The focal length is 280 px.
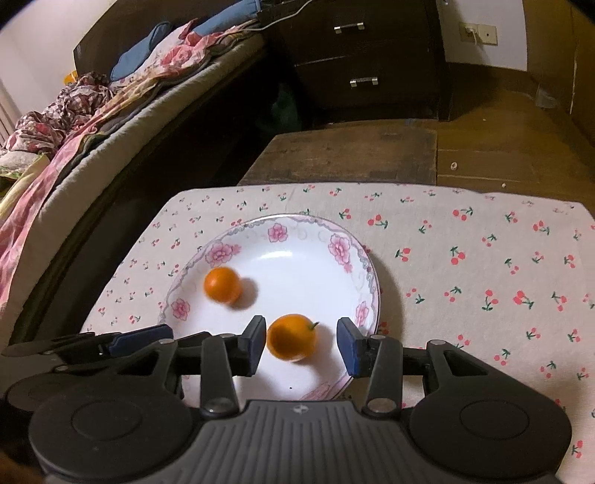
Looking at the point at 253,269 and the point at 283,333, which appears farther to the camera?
the point at 253,269

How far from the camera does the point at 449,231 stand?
0.217 meters

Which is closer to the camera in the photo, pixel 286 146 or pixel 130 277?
pixel 130 277

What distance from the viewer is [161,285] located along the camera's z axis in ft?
0.986

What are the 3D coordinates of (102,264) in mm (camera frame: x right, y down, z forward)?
(-319, 10, 363)

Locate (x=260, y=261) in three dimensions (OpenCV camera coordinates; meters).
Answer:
(-0.037, 0.003, 0.259)

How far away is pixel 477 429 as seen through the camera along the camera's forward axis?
4.2cm

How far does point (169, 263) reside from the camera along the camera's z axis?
32.0cm

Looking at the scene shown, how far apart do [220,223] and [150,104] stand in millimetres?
338

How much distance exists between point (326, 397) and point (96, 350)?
160mm

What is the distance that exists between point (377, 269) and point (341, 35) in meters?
0.817

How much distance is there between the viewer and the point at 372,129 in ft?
1.266

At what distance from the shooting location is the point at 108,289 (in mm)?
329

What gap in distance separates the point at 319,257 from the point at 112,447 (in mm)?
212

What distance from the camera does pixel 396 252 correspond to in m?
0.228

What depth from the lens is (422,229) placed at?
230mm

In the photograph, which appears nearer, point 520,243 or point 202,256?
point 520,243
